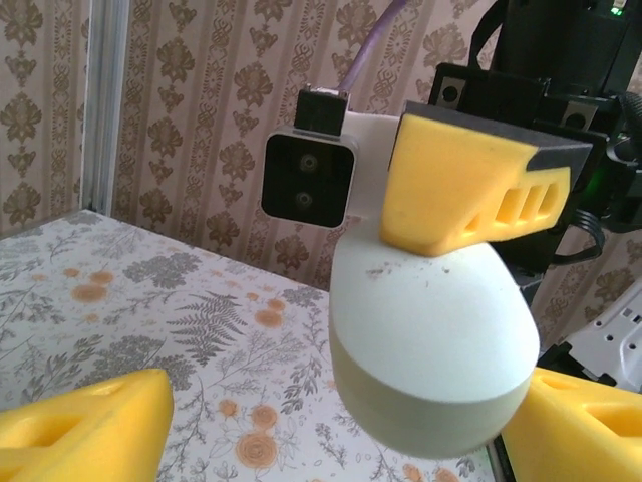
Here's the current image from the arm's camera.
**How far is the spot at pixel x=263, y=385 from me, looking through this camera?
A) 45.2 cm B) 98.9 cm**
A)

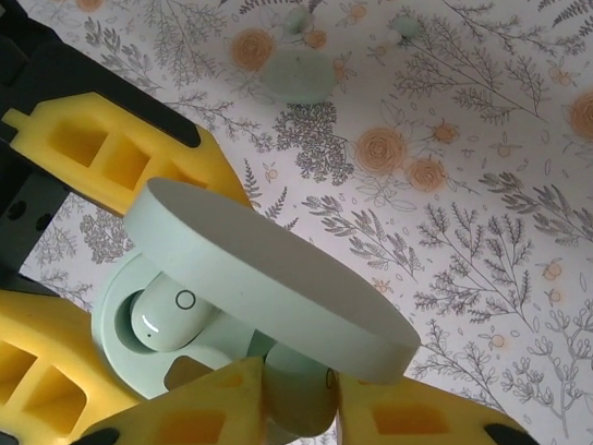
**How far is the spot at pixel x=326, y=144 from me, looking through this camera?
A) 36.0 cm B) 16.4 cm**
A)

